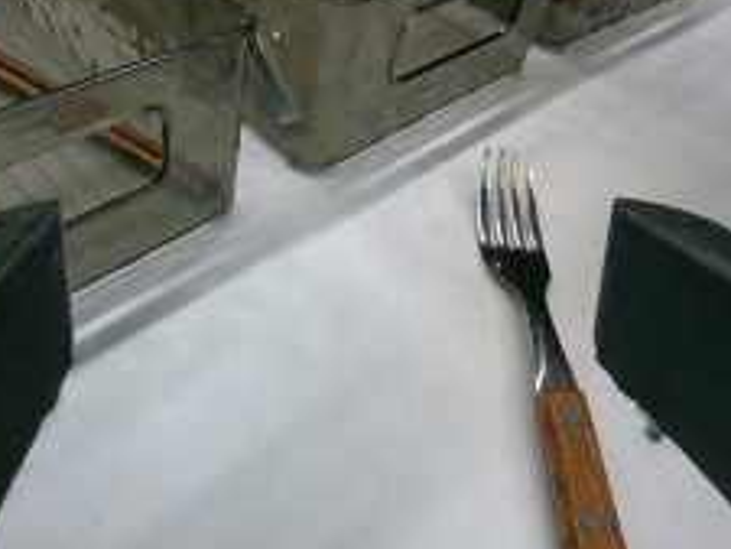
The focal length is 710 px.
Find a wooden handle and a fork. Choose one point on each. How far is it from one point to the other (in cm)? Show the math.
Wooden handle: at (586, 518), depth ≈ 17.5 cm
Fork: at (505, 212), depth ≈ 27.2 cm
Offset in the image plane ≈ 7.4 cm
Depth offset = 27.2 - 17.5 = 9.7 cm
Total distance = √(offset in the image plane² + depth offset²) = √(7.4² + 9.7²) = 12.2 cm
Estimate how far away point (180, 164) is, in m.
0.219
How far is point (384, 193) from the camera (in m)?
0.274
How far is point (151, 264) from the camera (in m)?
0.235
